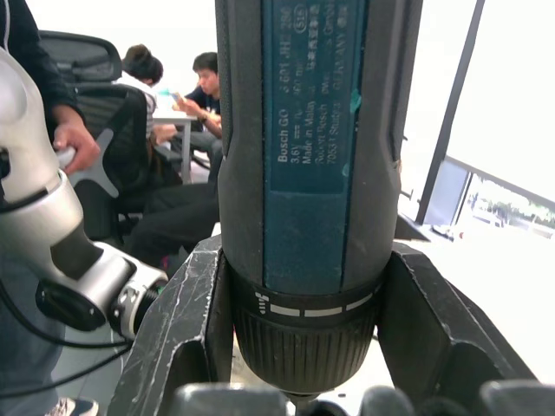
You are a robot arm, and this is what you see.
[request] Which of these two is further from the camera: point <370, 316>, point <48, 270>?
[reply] point <48, 270>
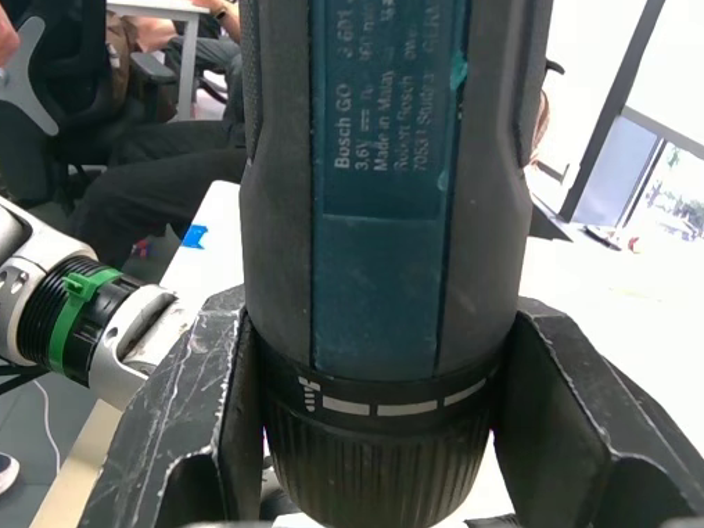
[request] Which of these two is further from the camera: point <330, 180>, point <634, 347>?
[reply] point <634, 347>
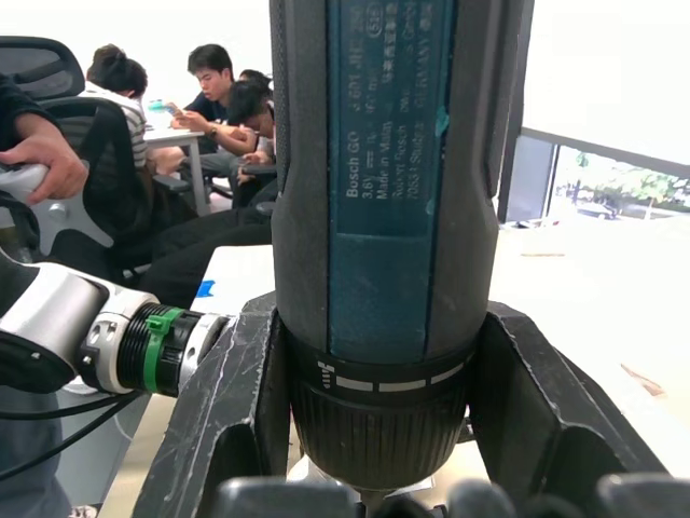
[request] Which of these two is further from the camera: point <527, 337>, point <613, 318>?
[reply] point <613, 318>
